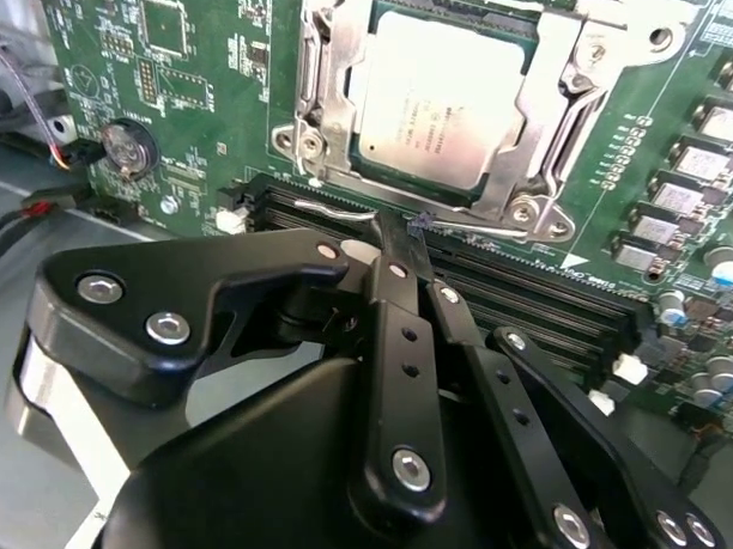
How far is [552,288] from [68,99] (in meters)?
0.197

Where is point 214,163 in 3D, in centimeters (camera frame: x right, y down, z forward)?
(-5.8, -4.2, 17.8)

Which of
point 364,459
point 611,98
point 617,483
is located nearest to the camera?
point 364,459

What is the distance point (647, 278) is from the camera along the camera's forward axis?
147 mm

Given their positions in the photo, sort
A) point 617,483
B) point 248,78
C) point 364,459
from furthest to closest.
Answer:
point 248,78
point 617,483
point 364,459

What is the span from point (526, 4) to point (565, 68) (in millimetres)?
18

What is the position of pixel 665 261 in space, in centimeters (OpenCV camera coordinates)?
(8.9, -0.4, 14.1)

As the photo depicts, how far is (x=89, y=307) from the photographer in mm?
70

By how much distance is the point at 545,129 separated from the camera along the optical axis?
4.91 inches

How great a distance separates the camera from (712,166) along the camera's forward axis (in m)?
0.116

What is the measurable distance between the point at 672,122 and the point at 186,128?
0.154 metres

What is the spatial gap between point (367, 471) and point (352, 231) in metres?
0.117

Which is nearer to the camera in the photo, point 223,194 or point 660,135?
point 660,135

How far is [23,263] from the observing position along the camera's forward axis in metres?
0.188

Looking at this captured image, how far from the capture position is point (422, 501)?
61 mm

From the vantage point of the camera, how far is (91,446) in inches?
2.61

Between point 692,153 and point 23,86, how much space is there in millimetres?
213

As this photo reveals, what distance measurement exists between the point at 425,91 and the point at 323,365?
0.081 metres

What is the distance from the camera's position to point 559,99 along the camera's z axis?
0.119 meters

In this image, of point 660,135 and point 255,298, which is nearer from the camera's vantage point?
point 255,298

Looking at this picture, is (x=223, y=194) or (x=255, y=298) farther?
(x=223, y=194)

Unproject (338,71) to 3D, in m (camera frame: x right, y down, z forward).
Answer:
(-0.008, -0.058, 0.133)

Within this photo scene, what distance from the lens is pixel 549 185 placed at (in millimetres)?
135
